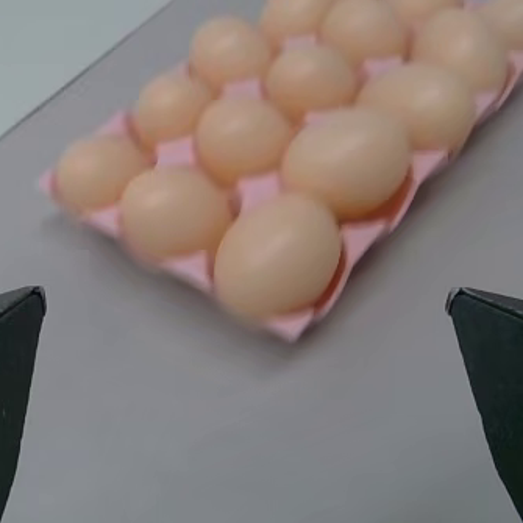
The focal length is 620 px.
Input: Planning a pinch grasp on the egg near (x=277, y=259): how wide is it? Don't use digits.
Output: Four centimetres
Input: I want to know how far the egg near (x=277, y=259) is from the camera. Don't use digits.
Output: Twenty centimetres
